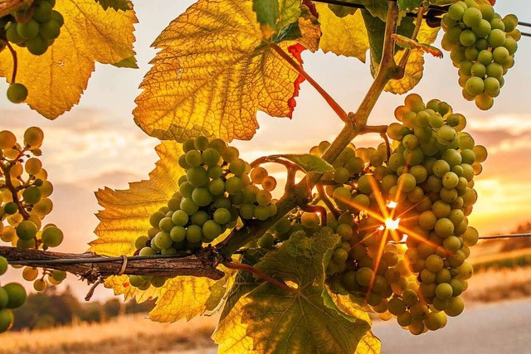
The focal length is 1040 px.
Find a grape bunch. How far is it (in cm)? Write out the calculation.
Position in the image: (408, 214)
Edges: (400, 325), (421, 99)
Apparent size = √((421 − 400)² + (325 − 99)²) = 227 px
Real size ≈ 15.9 cm
Distance = focal length × real size ÷ apparent size = 1040 × 15.9 ÷ 227 = 72.8 cm
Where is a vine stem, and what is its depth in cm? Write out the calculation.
Position in the image: (312, 83)
Edges: (272, 43), (348, 118)
Apparent size = √((348 − 272)² + (118 − 43)²) = 107 px
Real size ≈ 7.6 cm
Distance = focal length × real size ÷ apparent size = 1040 × 7.6 ÷ 107 = 73.9 cm
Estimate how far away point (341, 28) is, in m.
0.91
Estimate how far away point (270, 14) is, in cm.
60.7
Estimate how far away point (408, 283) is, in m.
0.75
